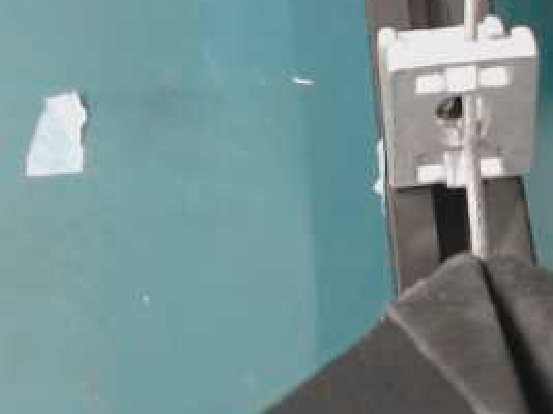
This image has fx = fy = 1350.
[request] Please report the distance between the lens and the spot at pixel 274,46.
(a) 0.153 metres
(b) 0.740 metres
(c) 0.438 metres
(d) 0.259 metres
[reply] d
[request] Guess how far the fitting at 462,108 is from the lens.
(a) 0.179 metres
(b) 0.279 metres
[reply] a
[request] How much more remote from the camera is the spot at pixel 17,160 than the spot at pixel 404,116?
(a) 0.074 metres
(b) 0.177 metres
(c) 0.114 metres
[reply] a
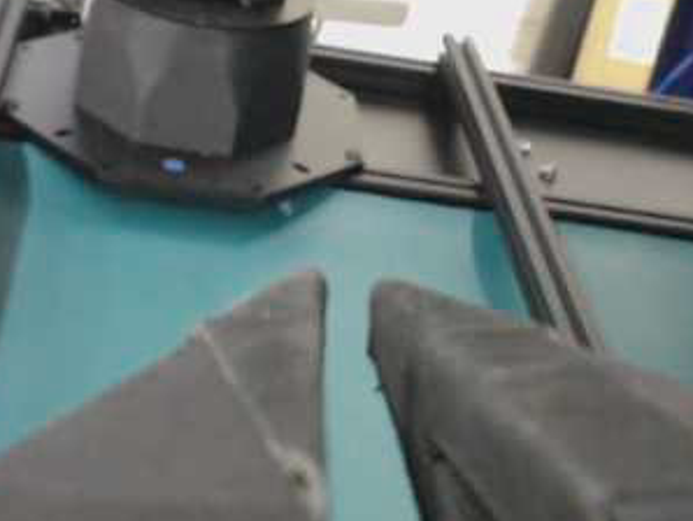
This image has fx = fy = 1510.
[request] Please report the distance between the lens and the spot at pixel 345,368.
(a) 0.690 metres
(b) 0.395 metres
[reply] a
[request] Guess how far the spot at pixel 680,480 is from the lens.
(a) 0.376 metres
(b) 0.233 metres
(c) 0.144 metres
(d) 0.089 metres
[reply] d
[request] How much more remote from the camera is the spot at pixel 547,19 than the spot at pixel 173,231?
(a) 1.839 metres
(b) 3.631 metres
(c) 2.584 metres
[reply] a
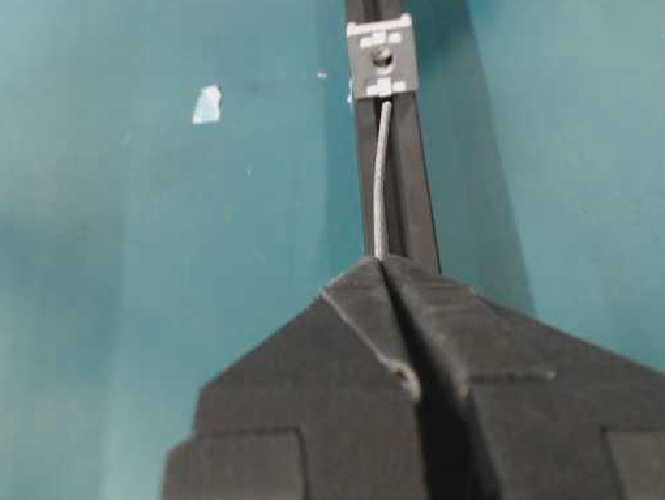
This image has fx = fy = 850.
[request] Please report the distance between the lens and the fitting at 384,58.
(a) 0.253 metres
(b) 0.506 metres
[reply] a
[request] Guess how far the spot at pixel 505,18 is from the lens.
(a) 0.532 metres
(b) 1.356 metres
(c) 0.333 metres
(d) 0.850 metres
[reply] c
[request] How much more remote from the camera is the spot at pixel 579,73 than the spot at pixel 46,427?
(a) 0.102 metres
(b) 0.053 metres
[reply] b
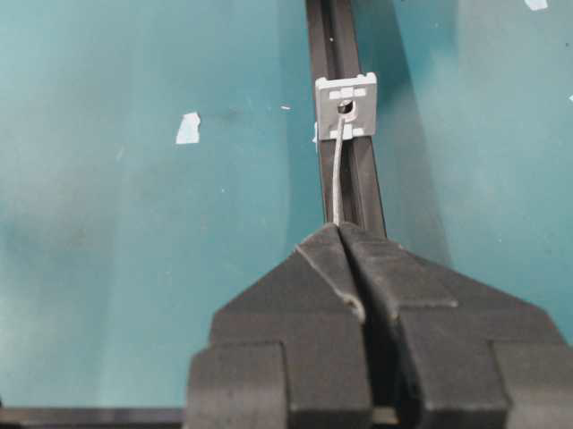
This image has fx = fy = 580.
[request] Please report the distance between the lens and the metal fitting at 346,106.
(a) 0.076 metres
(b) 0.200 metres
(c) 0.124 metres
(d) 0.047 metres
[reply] b
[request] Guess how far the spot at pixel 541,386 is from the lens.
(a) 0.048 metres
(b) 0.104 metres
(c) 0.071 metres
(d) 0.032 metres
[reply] c
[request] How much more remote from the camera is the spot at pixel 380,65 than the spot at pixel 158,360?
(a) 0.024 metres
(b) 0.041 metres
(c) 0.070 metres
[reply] c
